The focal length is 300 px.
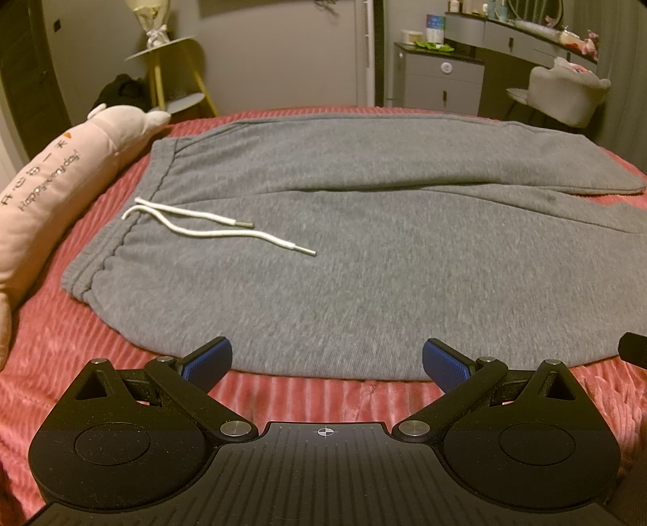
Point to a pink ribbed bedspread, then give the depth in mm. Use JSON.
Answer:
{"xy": [81, 347], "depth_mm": 232}

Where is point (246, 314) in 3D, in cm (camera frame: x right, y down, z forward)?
(-7.2, 4.1, 26.0)

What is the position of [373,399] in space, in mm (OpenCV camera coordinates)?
(32, 95, 205)

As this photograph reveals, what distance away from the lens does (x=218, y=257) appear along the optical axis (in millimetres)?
309

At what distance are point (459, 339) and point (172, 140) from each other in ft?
1.99

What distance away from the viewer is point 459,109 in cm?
131.6

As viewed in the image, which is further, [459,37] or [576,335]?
[459,37]

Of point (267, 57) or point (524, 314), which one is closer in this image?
point (524, 314)

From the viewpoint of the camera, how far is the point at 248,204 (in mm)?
367

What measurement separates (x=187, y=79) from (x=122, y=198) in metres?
1.76

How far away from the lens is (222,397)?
20.8 cm

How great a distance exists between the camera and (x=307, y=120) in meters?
0.53

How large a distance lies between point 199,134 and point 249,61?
4.933 ft

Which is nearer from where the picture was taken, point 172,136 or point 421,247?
point 421,247

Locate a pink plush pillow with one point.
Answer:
(53, 202)

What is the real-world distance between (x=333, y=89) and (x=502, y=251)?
5.921 feet

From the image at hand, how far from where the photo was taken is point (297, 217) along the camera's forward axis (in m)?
0.34

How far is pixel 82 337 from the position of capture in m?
0.24

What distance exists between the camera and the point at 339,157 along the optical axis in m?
0.42

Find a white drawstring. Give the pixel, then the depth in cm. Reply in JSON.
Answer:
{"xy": [210, 234], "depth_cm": 33.0}
